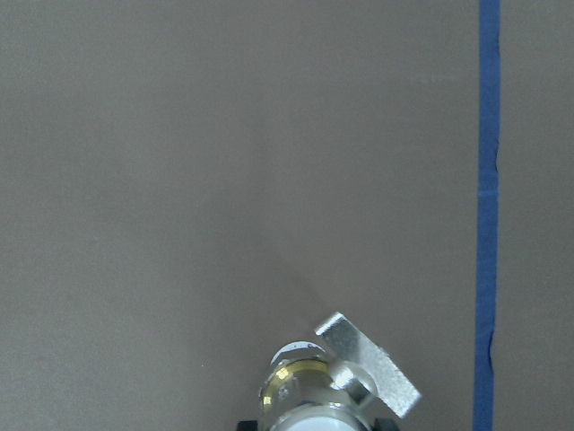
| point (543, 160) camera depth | 207 millimeters. |
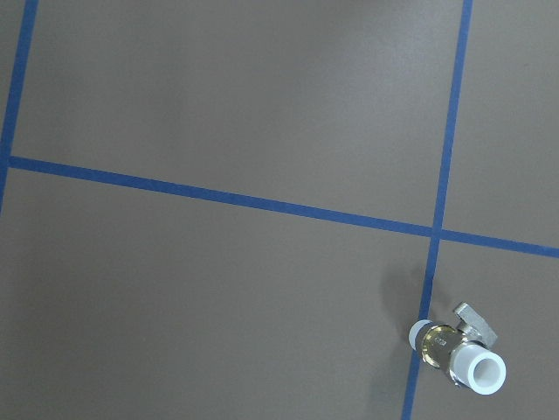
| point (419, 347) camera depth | 378 millimeters. |
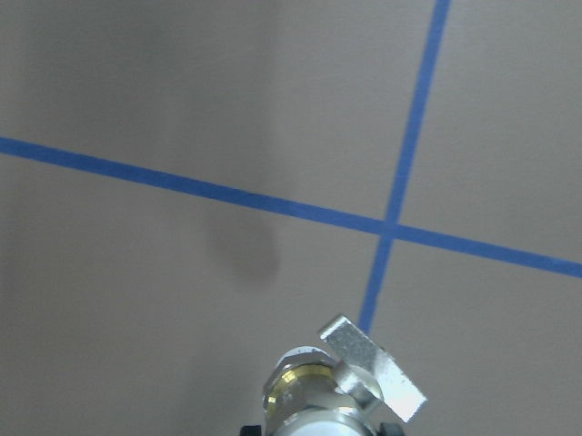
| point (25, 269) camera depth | 272 millimeters. |
